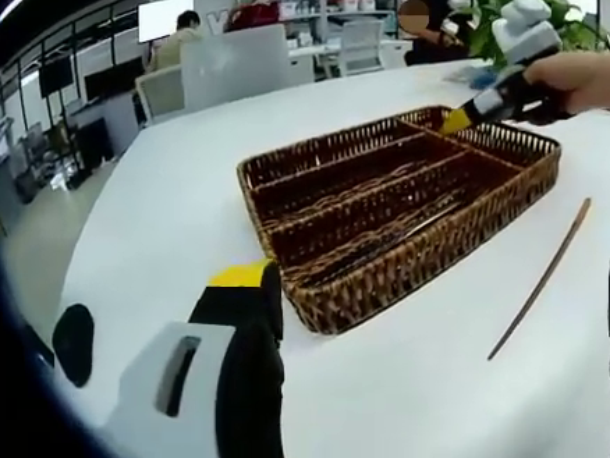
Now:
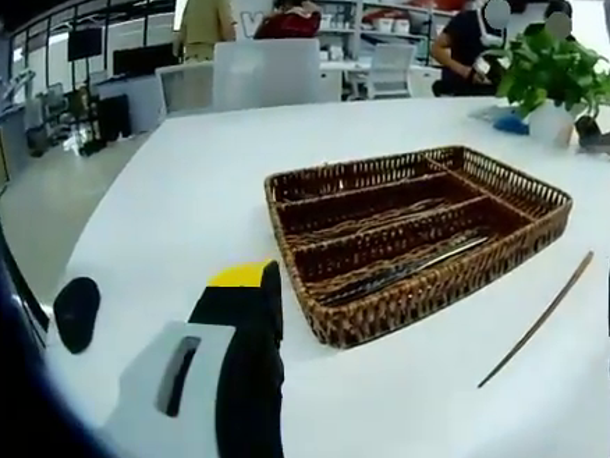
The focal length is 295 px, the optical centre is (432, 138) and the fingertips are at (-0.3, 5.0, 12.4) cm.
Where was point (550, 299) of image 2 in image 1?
[553, 251]
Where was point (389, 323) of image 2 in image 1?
[380, 299]
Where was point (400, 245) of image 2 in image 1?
[384, 214]
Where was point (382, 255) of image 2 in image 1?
[365, 227]
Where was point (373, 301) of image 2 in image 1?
[358, 275]
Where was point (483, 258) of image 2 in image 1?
[474, 215]
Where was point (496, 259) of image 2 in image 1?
[488, 215]
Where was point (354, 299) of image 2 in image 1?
[337, 276]
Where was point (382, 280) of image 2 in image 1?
[369, 254]
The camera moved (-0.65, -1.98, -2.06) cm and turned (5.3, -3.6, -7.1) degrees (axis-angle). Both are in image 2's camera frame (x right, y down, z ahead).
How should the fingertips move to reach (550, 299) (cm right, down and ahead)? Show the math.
In image 1: (553, 251)
Lens distortion: too large to triangulate
Depth: about 25.3 cm
Right of the camera: about 12.2 cm
Down from the camera: about 16.5 cm
Offset = (right, down, depth) - fingertips = (12.2, 16.5, 25.3) - (-0.3, 5.0, 12.4) = (12.5, 11.5, 12.9) cm
Between the fingers? no
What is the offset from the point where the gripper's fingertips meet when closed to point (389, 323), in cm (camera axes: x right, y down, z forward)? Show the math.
In image 1: (380, 299)
Lens distortion: too large to triangulate
Depth: about 20.4 cm
Right of the camera: about -3.5 cm
Down from the camera: about 15.0 cm
Offset = (right, down, depth) - fingertips = (-3.5, 15.0, 20.4) - (-0.3, 5.0, 12.4) = (-3.2, 10.0, 8.0) cm
Between the fingers? no
